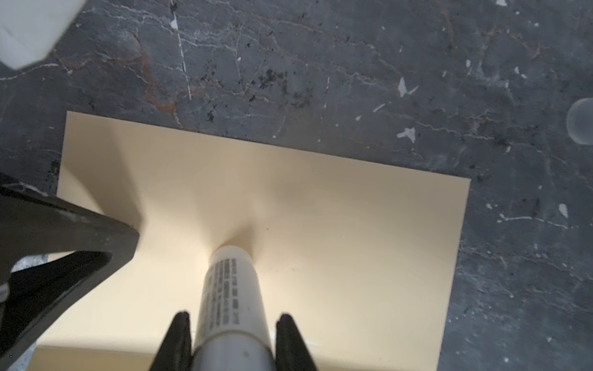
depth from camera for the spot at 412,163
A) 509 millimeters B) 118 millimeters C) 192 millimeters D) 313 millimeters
C) 192 millimeters
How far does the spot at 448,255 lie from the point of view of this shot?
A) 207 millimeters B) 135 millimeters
A) 207 millimeters
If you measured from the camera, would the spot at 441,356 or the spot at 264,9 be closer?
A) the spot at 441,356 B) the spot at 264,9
B) the spot at 264,9
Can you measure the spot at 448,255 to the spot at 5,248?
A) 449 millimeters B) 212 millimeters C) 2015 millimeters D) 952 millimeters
B) 212 millimeters
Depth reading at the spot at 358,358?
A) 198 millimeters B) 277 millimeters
A) 198 millimeters
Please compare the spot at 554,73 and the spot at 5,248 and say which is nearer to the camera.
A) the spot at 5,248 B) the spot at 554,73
A) the spot at 5,248
